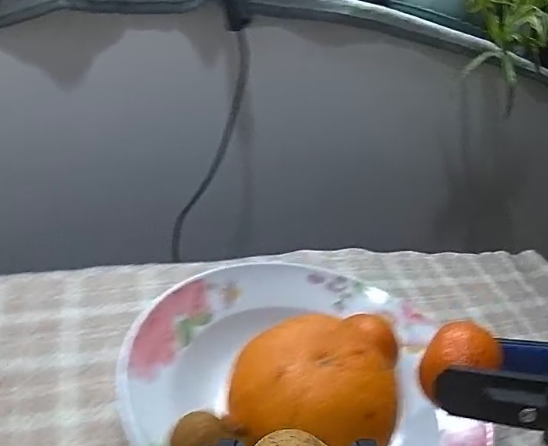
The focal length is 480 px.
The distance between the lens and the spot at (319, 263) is 35 centimetres.
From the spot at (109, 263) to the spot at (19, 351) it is 25 centimetres.
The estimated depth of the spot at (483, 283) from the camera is 38 centimetres.
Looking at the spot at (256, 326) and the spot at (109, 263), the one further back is the spot at (109, 263).
